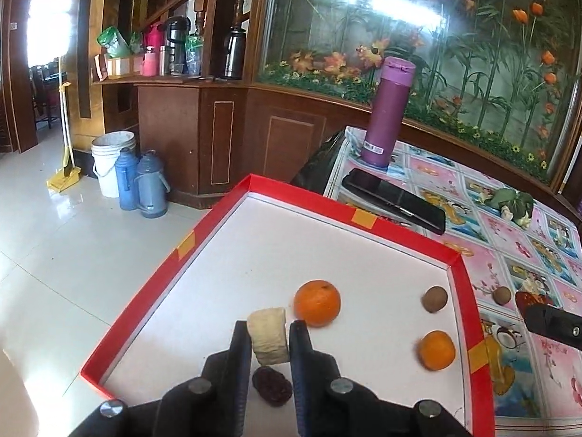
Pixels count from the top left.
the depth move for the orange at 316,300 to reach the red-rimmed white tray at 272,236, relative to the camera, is farther
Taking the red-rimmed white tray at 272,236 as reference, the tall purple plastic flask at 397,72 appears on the right side in the photo.
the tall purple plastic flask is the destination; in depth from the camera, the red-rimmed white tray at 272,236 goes farther
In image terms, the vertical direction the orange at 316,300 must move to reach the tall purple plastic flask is up.
